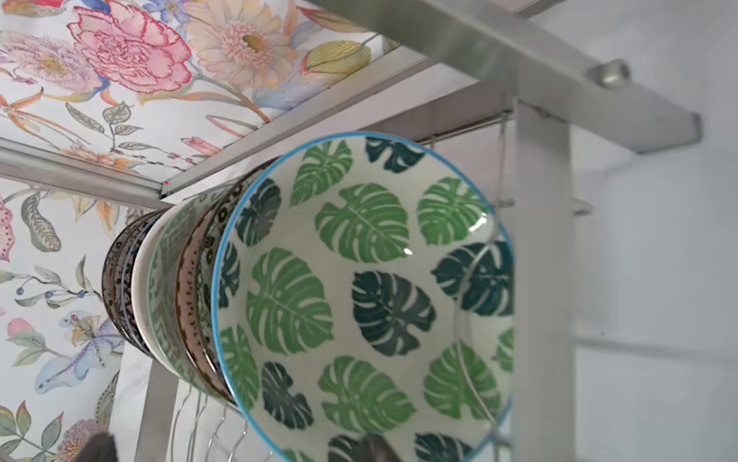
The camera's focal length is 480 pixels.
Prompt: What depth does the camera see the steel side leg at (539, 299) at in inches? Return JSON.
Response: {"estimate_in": 6.8}

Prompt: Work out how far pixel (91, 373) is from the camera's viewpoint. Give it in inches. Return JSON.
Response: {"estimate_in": 30.7}

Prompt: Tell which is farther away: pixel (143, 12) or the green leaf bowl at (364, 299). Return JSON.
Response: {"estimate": "pixel (143, 12)"}

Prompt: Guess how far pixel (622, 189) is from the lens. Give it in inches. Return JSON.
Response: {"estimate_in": 8.8}

